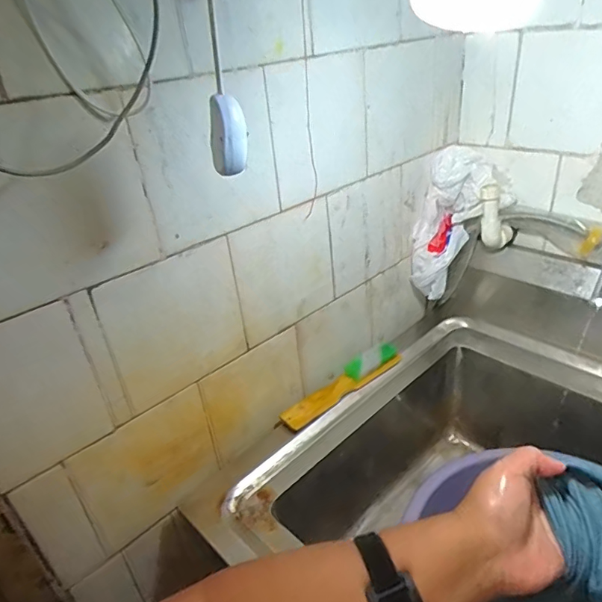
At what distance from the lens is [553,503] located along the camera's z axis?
0.392 m

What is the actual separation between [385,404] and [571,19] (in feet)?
1.769

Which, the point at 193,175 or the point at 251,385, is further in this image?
the point at 251,385

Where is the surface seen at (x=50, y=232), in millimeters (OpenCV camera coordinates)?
(-188, -51, 353)

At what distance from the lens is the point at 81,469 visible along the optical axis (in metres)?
0.462

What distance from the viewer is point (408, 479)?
747mm

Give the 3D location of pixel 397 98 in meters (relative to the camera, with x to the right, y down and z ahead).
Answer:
(0.127, -0.265, 0.616)

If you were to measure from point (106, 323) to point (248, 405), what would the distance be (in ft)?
0.714

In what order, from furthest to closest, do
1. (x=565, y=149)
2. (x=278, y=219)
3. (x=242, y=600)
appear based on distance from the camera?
(x=565, y=149) → (x=278, y=219) → (x=242, y=600)

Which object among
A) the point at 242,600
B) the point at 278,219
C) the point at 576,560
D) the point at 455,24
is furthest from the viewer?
the point at 278,219

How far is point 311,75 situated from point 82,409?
0.404 m

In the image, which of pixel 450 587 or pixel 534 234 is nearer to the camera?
pixel 450 587

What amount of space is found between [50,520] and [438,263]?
0.587m

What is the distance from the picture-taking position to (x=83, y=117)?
360mm

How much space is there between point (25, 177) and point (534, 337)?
27.72 inches

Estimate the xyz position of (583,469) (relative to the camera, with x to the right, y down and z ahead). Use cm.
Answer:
(23.4, 14.0, 39.0)

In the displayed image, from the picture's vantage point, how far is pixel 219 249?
495mm

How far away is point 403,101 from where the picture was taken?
0.626 meters

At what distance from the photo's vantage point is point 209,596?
342 mm

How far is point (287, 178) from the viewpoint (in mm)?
528

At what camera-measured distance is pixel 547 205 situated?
68.2 centimetres

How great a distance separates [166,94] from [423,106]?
0.392 metres

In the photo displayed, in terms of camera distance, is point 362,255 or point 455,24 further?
point 362,255
